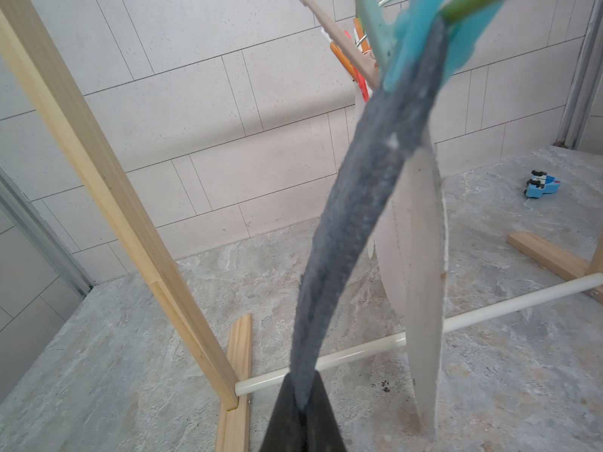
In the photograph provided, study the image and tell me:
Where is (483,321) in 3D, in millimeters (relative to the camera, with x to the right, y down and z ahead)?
(202, 99, 274)

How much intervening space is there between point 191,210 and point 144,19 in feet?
1.034

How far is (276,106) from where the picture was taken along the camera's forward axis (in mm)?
503

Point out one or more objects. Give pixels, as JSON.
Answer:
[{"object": "grey felt insole", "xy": [363, 203]}, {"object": "light-blue clothespin", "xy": [418, 38]}]

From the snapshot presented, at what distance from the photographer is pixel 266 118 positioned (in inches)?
20.05

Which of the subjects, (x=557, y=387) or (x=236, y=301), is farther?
(x=236, y=301)

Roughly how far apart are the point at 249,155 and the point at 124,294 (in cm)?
36.3

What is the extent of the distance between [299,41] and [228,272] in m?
0.414

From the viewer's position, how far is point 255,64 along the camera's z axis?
471mm

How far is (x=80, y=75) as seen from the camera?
445 mm

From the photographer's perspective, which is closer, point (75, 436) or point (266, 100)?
point (75, 436)

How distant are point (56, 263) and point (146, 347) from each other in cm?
34.2

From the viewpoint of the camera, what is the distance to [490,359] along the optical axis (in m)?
0.241

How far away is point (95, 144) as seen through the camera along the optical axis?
16.0 centimetres

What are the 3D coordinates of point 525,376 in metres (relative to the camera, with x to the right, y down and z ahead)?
(0.205, 0.129, 0.223)

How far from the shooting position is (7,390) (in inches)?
15.39

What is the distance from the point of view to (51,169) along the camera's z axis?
0.493 m
